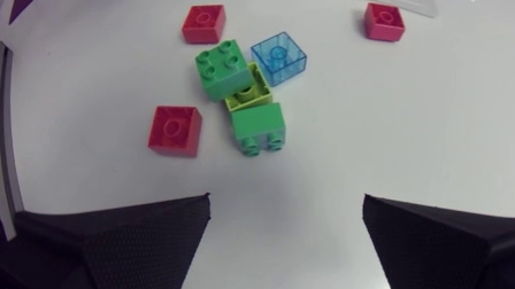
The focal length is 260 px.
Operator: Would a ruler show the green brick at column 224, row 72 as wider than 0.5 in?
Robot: Yes.
